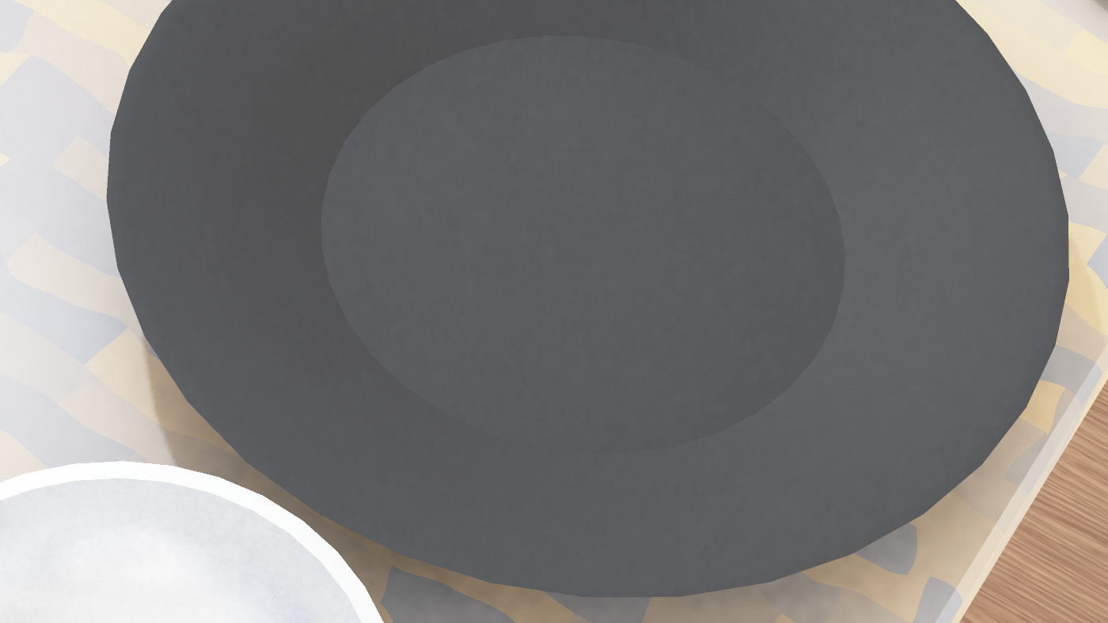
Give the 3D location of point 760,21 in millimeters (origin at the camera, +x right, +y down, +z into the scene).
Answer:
(39, -55, 457)

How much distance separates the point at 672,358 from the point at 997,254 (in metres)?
0.060

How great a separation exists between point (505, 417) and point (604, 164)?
0.060 m

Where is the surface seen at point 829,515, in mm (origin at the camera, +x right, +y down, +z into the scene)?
(44, 33, 384)

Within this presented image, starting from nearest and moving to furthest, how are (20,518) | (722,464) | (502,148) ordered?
(20,518), (722,464), (502,148)

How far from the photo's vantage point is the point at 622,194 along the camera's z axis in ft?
1.432

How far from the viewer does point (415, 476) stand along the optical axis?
0.386 m

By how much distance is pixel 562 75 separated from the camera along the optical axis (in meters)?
0.452

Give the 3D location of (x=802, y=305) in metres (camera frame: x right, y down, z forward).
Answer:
(0.044, -0.001, 0.426)

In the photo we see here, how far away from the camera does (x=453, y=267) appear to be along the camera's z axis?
42.3 centimetres

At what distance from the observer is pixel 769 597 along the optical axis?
395 mm

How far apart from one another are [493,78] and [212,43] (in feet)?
0.176

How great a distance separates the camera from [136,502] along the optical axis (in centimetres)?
37.2

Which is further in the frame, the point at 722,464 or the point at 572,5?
the point at 572,5

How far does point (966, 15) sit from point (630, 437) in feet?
0.358

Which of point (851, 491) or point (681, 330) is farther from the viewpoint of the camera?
point (681, 330)

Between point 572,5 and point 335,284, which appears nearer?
point 335,284

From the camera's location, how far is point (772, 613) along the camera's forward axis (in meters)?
0.393

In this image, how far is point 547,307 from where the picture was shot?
1.377ft

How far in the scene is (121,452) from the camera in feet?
1.308

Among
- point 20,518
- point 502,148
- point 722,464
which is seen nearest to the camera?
point 20,518

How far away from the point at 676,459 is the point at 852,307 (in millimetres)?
47

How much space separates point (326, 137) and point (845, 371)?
10.3cm
